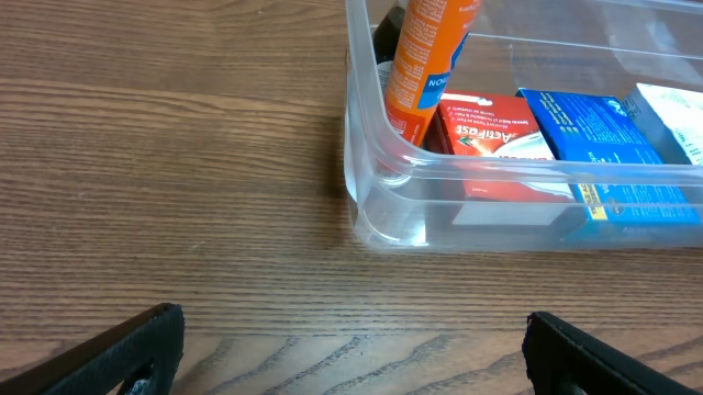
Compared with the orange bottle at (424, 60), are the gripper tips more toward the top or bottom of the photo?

Bottom

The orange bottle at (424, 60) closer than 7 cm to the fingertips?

Nope

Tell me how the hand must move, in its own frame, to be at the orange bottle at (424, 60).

Right: 3.3 cm / up: 5.7 cm / forward: 10.2 cm

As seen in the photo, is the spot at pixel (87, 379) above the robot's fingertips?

Nope

